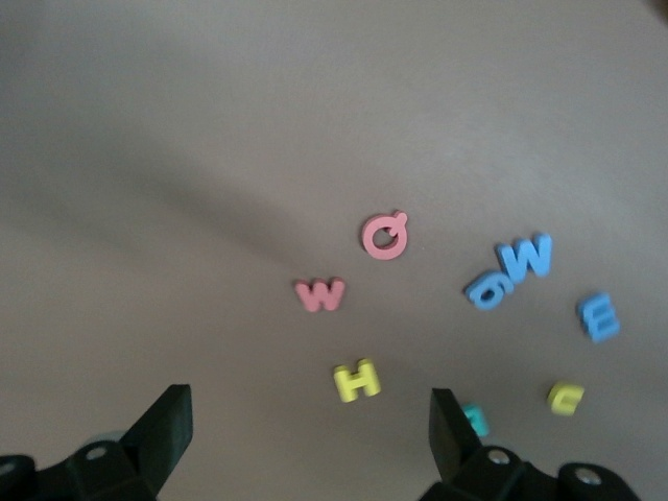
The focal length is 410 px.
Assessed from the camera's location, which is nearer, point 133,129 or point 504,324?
point 133,129

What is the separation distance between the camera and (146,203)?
28.1cm

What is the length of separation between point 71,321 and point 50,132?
14.0cm

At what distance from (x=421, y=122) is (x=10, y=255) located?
305 mm

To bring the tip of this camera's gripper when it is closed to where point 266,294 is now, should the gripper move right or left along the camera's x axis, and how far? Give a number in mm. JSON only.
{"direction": "left", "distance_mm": 44}

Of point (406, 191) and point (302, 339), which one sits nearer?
point (406, 191)

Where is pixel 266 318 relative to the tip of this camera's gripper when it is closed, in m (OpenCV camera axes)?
(-0.045, -0.012, 0.152)

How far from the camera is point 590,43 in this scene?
0.861ft

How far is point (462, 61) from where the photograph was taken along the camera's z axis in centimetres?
26.2

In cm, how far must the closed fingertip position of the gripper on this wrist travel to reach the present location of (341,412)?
20.0

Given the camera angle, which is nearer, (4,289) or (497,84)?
(497,84)

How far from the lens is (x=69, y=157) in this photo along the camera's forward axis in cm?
26.9

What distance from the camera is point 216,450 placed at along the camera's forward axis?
1.167ft

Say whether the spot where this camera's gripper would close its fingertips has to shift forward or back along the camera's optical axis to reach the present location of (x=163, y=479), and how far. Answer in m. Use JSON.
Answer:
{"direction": "back", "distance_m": 0.038}

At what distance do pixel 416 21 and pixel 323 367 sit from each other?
0.856ft

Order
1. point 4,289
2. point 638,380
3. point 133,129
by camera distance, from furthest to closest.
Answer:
point 638,380 > point 4,289 > point 133,129

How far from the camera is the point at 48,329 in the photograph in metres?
0.309

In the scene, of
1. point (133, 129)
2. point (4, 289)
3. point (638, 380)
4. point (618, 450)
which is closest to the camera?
point (133, 129)

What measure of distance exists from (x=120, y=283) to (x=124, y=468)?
23.1 cm

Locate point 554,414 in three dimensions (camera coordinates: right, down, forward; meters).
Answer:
(0.197, 0.145, 0.363)

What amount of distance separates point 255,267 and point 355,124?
0.125 meters

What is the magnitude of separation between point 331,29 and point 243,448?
339mm

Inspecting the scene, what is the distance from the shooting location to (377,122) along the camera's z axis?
0.892ft

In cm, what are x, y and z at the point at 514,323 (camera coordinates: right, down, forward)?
(14.5, 5.6, 32.9)

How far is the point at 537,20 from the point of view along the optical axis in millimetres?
256

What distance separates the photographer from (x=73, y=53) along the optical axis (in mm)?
249

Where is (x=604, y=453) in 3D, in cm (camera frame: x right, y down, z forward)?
(25.5, 18.9, 38.2)
